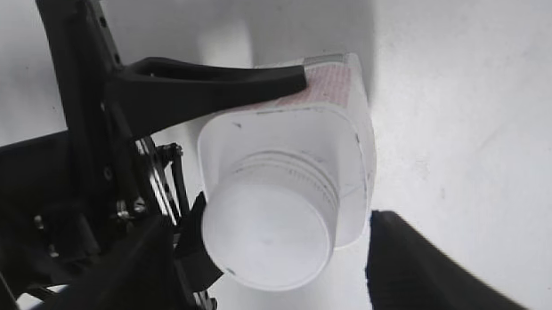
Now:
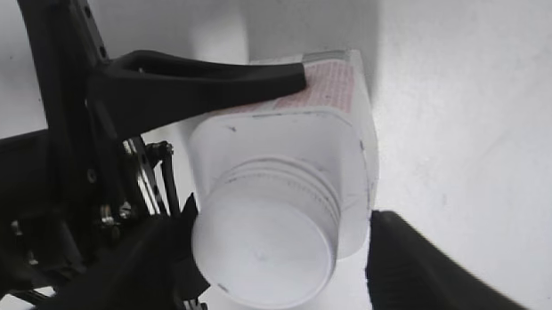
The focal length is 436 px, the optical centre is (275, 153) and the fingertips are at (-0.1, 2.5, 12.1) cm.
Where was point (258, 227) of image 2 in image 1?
[263, 212]
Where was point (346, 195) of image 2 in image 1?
[344, 184]
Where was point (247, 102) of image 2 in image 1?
[252, 102]
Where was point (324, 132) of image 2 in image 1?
[322, 126]
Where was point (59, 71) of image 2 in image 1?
[77, 74]
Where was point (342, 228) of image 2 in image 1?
[340, 215]
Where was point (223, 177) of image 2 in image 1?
[230, 168]
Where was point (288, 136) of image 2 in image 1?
[289, 130]
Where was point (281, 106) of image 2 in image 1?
[283, 103]
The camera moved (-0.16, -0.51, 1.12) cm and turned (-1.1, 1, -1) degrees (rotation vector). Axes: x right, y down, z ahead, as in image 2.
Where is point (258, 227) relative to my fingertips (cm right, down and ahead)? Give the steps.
Match in image 1: (263, 212)
Lens distortion: small
Corrected for the turn = (263, 212) rotated by (1.1, -1, 1) degrees = (254, 203)
Parallax in y = 203 - 227 = -24 px
Pixels from centre = 203 - 153 = 50 px
Depth = (focal length * move down - pixels from centre * move ahead) / parallax = (436 * (-0.51) - 50 * 1.12) / (-24) = (-222.36 - 56) / (-24) = -278.36 / (-24) = 11.6 cm
Right of the camera = (x - centre x) * depth / focal length = (258 - 275) * 11.6 / 436 = -0.5 cm
Down from the camera = (y - centre y) * depth / focal length = (227 - 153) * 11.6 / 436 = 2.0 cm
From the fingertips = (right, down, depth) - fingertips = (-0.5, 2.0, 11.6) - (-0.1, 2.5, 12.1) = (-0.4, -0.5, -0.5) cm
Is that point where the fingertips would close? yes
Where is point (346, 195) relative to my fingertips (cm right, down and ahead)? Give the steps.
Match in image 1: (344, 184)
Lens distortion: small
Corrected for the turn = (344, 184) rotated by (1.1, -1, 1) degrees = (336, 177)
Parallax in y = 177 - 195 = -18 px
Pixels from centre = 177 - 153 = 24 px
Depth = (focal length * move down - pixels from centre * move ahead) / parallax = (436 * (-0.51) - 24 * 1.12) / (-18) = (-222.36 - 26.88) / (-18) = -249.24 / (-18) = 13.8 cm
Right of the camera = (x - centre x) * depth / focal length = (346 - 275) * 13.8 / 436 = 2.2 cm
Down from the camera = (y - centre y) * depth / focal length = (195 - 153) * 13.8 / 436 = 1.3 cm
From the fingertips = (right, down, depth) - fingertips = (2.2, 1.3, 13.8) - (-0.1, 2.5, 12.1) = (2.3, -1.2, 1.7) cm
Is that point where the fingertips would close? no
